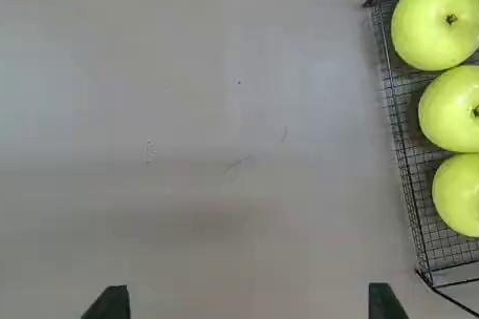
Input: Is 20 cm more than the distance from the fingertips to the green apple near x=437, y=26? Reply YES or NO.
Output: NO
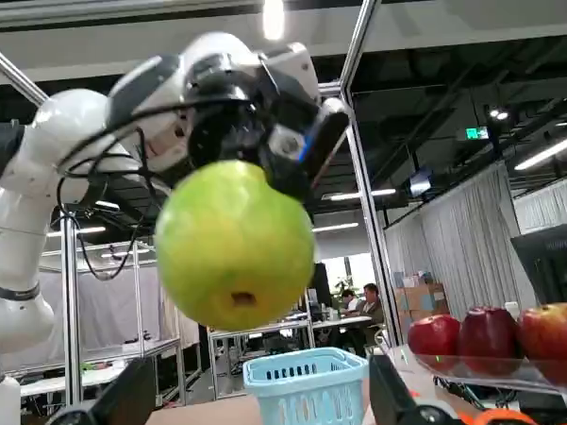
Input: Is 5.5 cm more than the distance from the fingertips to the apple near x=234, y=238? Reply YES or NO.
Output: NO
